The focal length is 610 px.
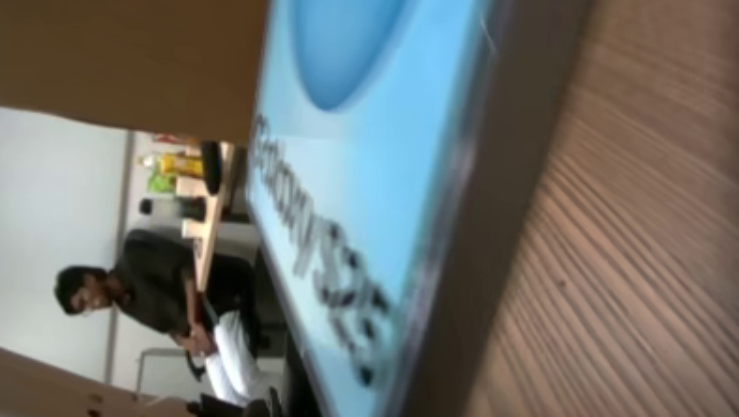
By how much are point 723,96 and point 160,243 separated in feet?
8.759

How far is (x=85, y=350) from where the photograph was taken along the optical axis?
10.053ft

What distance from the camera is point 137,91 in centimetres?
75.0

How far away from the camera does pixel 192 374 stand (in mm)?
3326

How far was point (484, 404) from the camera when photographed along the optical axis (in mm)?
358

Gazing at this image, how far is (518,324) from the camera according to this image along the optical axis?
0.337 metres

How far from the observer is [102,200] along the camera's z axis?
2825mm

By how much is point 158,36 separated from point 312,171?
0.728 metres

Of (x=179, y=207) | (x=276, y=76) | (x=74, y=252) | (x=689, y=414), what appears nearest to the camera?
(x=276, y=76)

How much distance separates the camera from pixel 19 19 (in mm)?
668

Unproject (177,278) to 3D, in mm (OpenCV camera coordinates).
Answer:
(-859, 314, 2640)

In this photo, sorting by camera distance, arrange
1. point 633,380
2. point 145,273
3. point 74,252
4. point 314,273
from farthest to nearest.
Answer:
point 74,252
point 145,273
point 633,380
point 314,273

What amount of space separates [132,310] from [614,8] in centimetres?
281.8

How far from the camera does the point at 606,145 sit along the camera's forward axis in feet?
0.952

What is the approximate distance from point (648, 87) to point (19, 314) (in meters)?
3.292

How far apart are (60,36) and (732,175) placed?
70.4 cm

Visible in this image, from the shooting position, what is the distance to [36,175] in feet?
8.912

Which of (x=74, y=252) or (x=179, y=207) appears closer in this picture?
(x=179, y=207)

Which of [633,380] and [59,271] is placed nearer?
[633,380]

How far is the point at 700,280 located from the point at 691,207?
0.028 meters

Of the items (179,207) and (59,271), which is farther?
(59,271)

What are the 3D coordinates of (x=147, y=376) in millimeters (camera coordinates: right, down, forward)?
(-1240, 936, 3275)

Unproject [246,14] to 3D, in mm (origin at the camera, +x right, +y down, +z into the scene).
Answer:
(-153, -240, 739)
